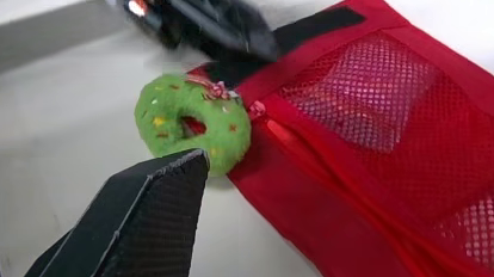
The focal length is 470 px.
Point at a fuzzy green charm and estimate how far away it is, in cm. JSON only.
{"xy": [184, 114], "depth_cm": 26.7}
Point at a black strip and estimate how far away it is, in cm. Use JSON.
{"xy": [232, 67], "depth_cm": 31.1}
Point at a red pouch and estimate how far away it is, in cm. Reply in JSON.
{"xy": [382, 162], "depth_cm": 26.0}
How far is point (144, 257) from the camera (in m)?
0.068
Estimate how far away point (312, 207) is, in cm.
24.3
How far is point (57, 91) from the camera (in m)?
0.306
